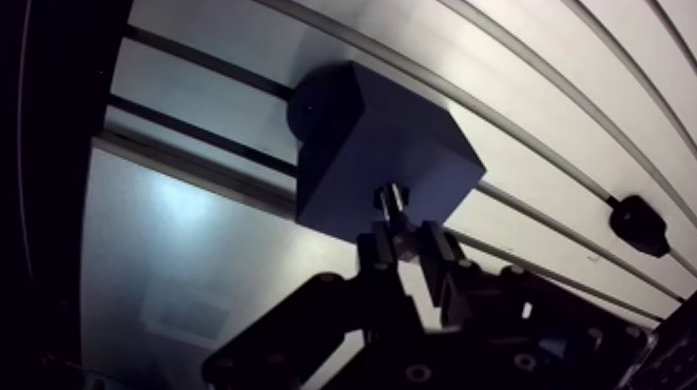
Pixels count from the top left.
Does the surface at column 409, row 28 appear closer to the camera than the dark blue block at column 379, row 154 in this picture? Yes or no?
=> no
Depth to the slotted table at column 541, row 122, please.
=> 26.7 cm
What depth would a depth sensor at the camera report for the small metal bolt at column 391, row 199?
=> 19.5 cm
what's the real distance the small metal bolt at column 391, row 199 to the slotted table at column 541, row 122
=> 15.0 cm
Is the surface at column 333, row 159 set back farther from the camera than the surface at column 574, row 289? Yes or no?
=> no
